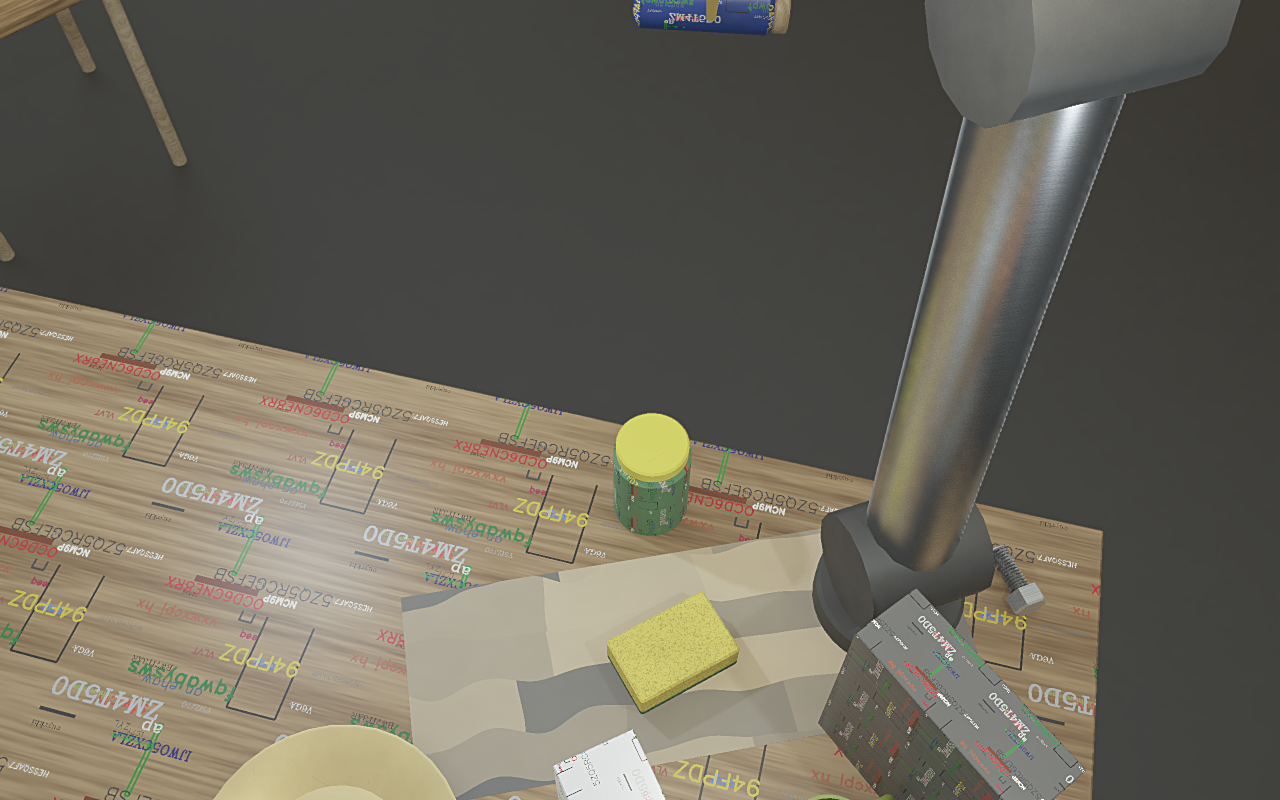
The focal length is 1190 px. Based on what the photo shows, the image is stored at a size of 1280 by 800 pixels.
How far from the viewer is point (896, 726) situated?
0.936 meters

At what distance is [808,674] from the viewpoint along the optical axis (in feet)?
3.648

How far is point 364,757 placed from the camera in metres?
1.052

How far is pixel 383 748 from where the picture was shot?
1.052 metres

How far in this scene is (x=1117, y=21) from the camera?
581 mm

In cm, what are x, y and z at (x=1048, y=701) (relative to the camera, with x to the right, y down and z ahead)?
(37.9, 27.9, 110.1)

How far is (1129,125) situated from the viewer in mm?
2542

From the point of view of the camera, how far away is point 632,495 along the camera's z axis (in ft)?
3.689

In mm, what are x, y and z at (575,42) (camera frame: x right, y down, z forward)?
(-145, -803, 2667)

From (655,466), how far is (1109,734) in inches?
43.15

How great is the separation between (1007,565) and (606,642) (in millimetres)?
395

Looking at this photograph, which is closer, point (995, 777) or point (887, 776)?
point (995, 777)

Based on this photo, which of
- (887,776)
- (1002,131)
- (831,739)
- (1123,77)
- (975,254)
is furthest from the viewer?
(831,739)

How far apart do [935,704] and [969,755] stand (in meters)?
0.042

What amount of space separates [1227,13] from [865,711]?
1.959ft

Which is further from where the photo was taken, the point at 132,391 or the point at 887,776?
the point at 132,391

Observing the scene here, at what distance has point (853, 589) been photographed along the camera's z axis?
41.44 inches
